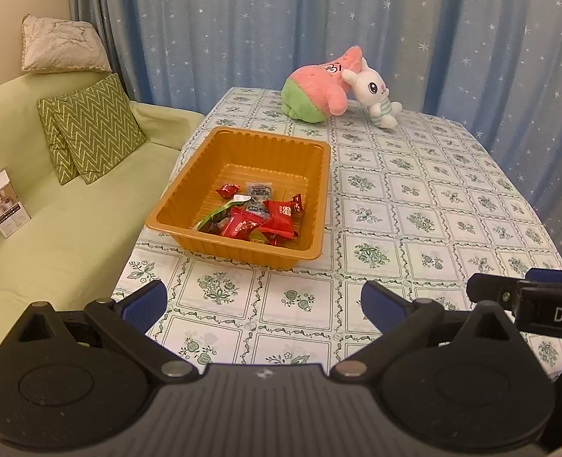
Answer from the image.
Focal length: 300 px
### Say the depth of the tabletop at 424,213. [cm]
50.0 centimeters

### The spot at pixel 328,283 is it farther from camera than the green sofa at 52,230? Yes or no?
no

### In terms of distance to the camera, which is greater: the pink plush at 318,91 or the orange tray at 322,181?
the pink plush

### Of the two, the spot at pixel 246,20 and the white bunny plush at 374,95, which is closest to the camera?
the white bunny plush at 374,95

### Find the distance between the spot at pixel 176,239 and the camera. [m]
0.377 meters

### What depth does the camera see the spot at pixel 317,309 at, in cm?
35.6 centimeters

